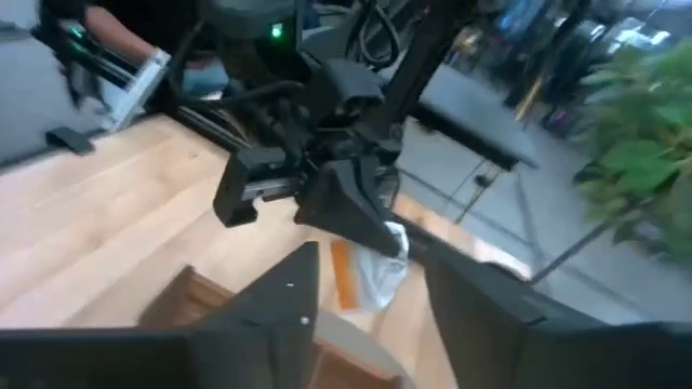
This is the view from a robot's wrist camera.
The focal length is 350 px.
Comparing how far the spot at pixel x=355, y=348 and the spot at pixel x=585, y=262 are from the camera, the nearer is the spot at pixel x=355, y=348.
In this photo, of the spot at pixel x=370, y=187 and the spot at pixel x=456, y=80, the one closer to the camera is the spot at pixel x=370, y=187.
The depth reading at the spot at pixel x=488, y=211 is 289 cm.
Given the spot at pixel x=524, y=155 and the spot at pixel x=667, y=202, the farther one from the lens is the spot at pixel x=524, y=155.
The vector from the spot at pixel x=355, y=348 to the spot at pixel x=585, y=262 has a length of 323 cm.
